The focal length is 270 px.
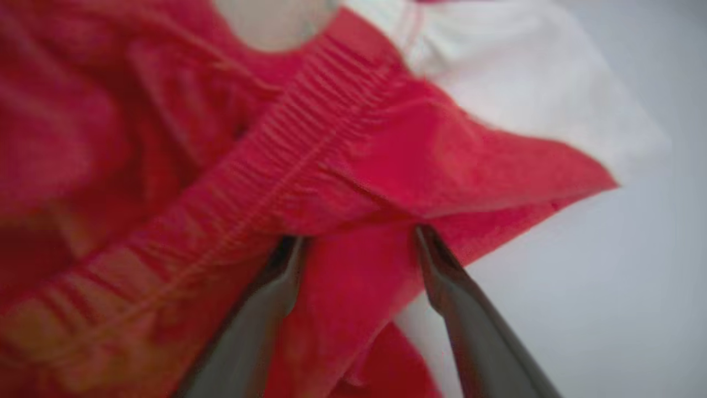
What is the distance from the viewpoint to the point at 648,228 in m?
0.13

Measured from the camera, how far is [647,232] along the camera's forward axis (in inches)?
5.18

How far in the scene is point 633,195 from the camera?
13.3 cm

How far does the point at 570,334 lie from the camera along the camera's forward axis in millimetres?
128

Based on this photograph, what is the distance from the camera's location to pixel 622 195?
0.13 m

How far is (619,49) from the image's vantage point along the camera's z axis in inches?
4.76

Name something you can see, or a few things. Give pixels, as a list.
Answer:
- clothing (353, 155)
